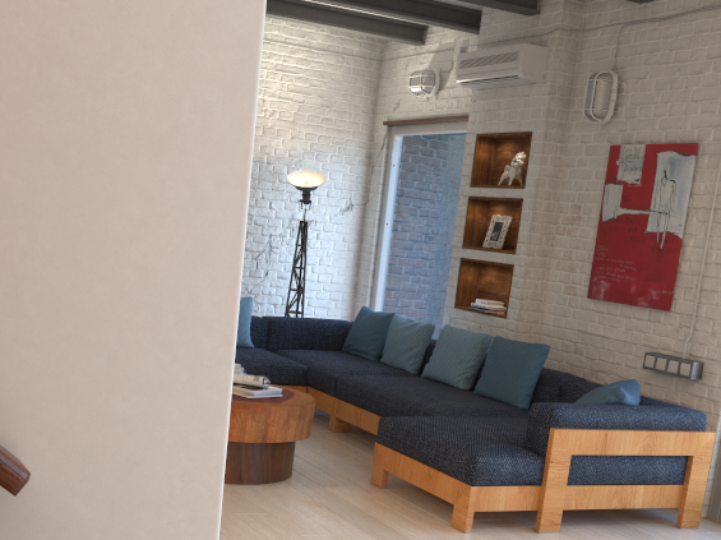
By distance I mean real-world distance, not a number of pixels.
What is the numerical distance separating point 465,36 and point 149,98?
763 cm

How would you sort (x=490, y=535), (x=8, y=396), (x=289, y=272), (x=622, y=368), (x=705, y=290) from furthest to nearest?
(x=289, y=272), (x=622, y=368), (x=705, y=290), (x=490, y=535), (x=8, y=396)

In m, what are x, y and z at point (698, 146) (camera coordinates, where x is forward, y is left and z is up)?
(6.61, -1.91, 0.68)

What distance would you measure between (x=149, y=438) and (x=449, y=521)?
4134 millimetres

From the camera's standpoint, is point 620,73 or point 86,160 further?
point 620,73

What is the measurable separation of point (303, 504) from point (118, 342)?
4.11 metres

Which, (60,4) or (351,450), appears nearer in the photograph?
(60,4)

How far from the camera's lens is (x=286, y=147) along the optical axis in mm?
9794

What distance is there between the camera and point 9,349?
4.89ft

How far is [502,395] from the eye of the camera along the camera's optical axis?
694 centimetres

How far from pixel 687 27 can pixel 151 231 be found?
19.1 feet

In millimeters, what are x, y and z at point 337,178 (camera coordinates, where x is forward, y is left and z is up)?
(10038, 207, 781)

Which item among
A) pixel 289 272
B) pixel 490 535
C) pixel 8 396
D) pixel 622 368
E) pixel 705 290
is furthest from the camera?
pixel 289 272

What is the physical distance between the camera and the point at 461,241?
8395 millimetres

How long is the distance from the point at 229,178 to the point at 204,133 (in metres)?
0.07

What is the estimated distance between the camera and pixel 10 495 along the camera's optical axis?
4.93ft

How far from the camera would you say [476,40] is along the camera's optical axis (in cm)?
880

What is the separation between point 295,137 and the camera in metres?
9.82

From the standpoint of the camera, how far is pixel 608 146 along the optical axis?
7.31 meters

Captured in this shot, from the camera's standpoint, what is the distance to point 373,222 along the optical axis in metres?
10.0

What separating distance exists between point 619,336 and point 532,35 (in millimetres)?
2177

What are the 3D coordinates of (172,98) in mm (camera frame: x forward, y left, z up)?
(1571, 257, 228)

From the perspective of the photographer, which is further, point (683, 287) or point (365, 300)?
point (365, 300)
